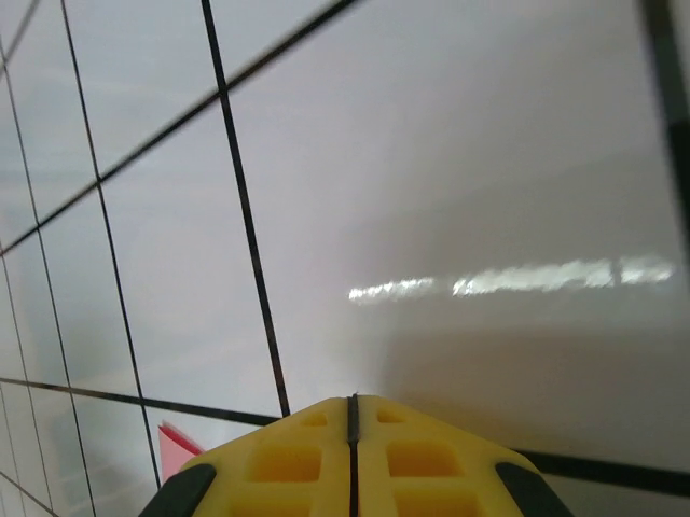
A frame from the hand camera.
Looking at the surface at x=18, y=418 and the sheet at x=175, y=442, the one further back is the surface at x=18, y=418.
The distance from the camera to the surface at x=449, y=261 comes out to 8.6 cm.
The distance of the surface at x=46, y=206 from the surface at x=182, y=477 is about 23.8 cm.
Along the camera's viewing axis, the surface at x=163, y=236 is 15.9 cm out.
From the lens, the surface at x=182, y=477 is about 6.0 cm away.
The distance between the lens and the surface at x=46, y=206 is 23.8 cm.
The surface at x=57, y=290 sits 24.5 cm from the camera.
